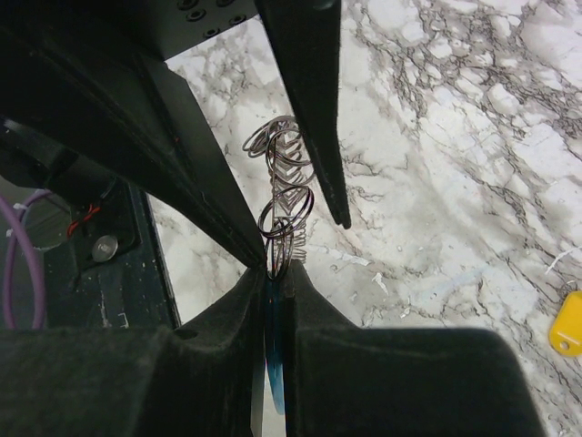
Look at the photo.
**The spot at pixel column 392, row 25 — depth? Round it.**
16 in

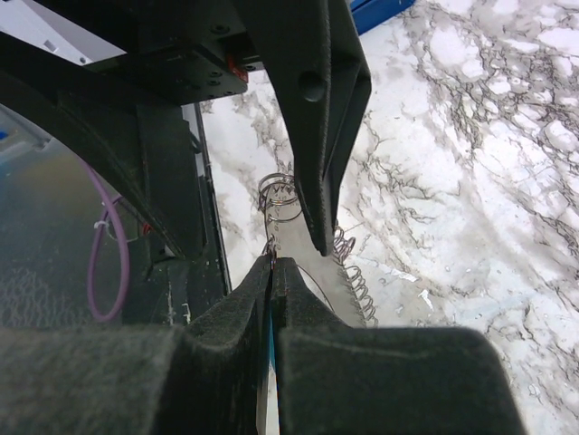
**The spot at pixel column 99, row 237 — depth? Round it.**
18 in

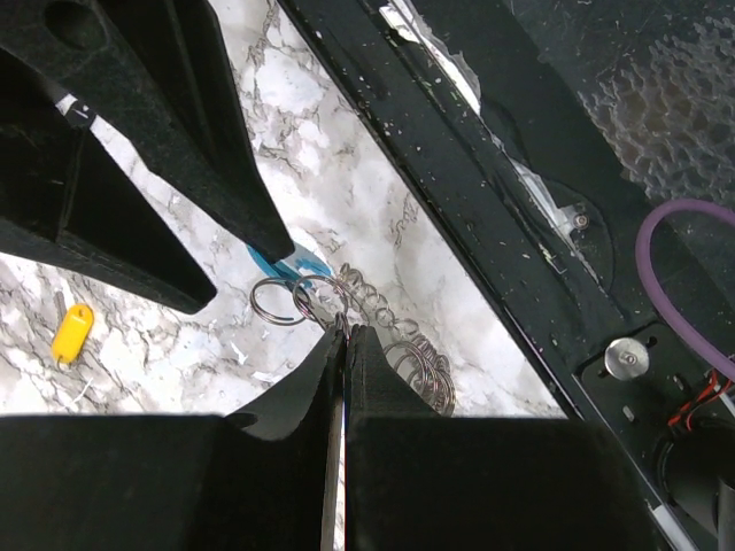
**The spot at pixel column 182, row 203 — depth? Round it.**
14 in

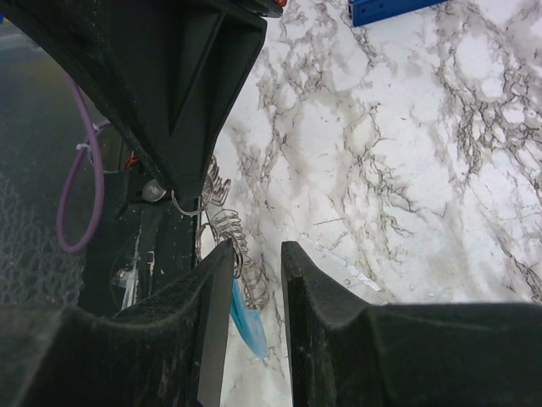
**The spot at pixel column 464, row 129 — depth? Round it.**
15 in

